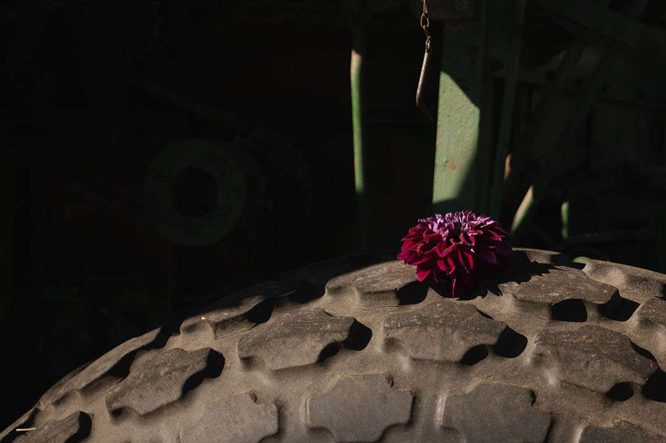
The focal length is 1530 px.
I'd like to know the width of the magenta dahlia flower @ (455, 249).
[1] 0.04 m
[2] 0.11 m
[3] 0.07 m
[4] 0.02 m
Answer: [2]
From this vantage point, how far off is the magenta dahlia flower @ (455, 249)?
[1] 2.13 m
[2] 1.51 m
[3] 1.07 m
Answer: [2]
